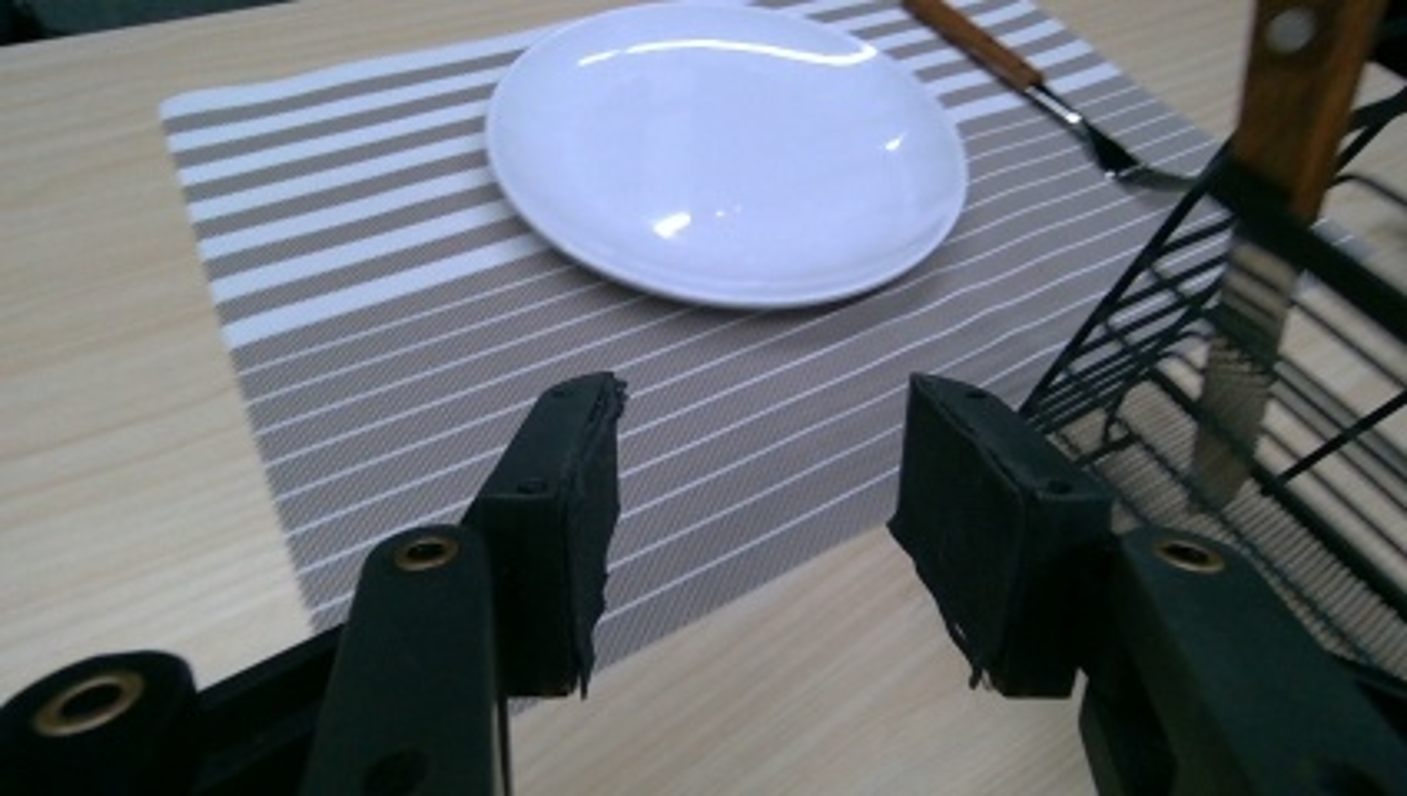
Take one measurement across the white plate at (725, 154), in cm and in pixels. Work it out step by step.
True span ≈ 19.4 cm
Opposite edges: (488, 143), (962, 169)
Apparent span = √((962 - 488)² + (169 - 143)²) = 475 px
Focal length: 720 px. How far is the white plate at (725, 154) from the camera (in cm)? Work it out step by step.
Distance = focal length · true span / apparent span = 720 · 19.4 / 475 = 29.4 cm
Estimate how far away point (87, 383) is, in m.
0.23
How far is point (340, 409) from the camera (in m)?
0.23
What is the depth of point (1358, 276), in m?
0.11
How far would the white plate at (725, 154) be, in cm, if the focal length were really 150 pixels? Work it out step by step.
Distance = focal length · true span / apparent span = 150 · 19.4 / 475 = 6.1 cm
